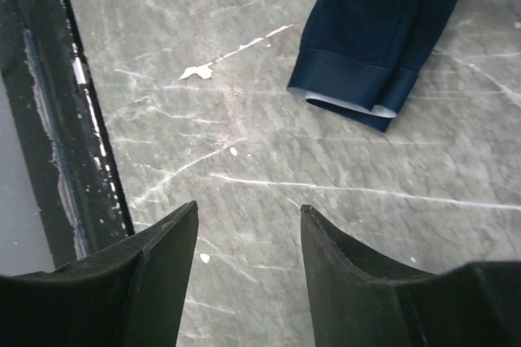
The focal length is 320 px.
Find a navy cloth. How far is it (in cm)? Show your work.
Pixel: (369, 37)
Edge pixels: (307, 21), (421, 67)
Apparent size = √((421 - 307)² + (67 - 21)²) = 123 px
Actual size ≈ 8.8 cm
Depth = focal length · actual size / apparent size = 320 · 8.8 / 123 = 22.9 cm
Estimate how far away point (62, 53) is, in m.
0.348
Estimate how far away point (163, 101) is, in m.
0.308
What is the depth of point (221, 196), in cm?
29.3
